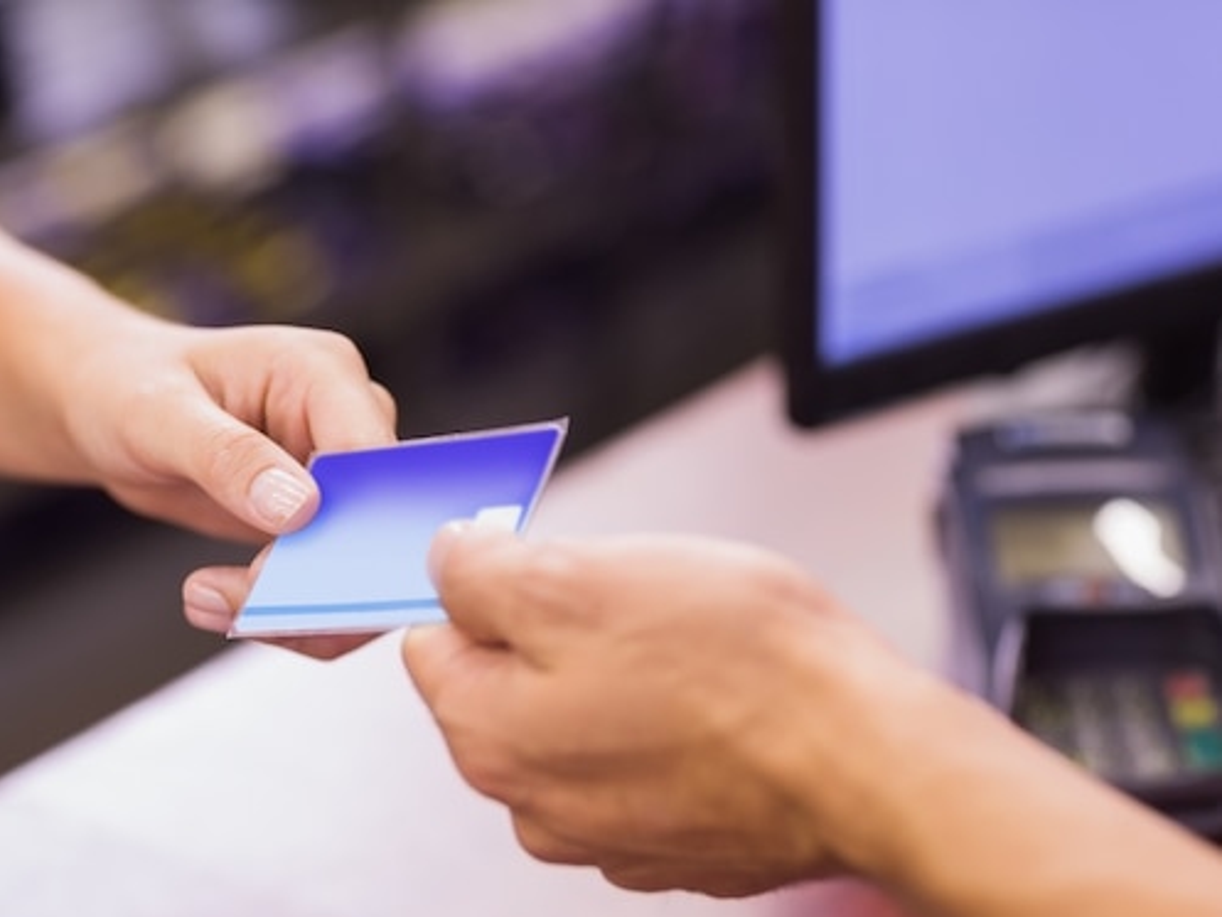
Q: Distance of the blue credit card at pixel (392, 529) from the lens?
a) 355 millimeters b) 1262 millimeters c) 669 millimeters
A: c
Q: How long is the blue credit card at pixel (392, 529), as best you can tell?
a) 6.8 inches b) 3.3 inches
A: b
